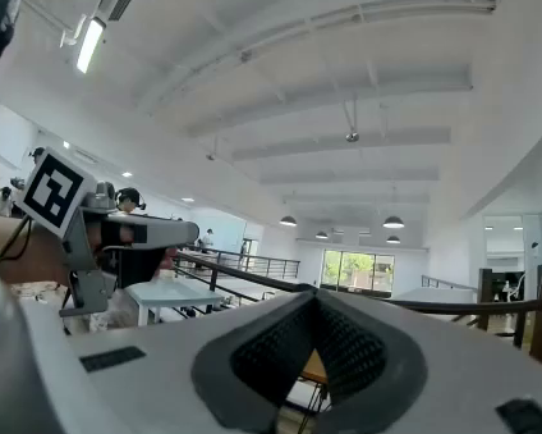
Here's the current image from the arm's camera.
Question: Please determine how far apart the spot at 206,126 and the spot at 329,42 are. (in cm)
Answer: 320

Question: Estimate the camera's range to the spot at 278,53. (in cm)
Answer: 201

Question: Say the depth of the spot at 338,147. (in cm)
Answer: 368

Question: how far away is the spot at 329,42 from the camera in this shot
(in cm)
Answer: 167

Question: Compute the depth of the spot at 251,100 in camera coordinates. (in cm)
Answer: 308

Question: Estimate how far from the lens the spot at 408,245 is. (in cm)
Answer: 536

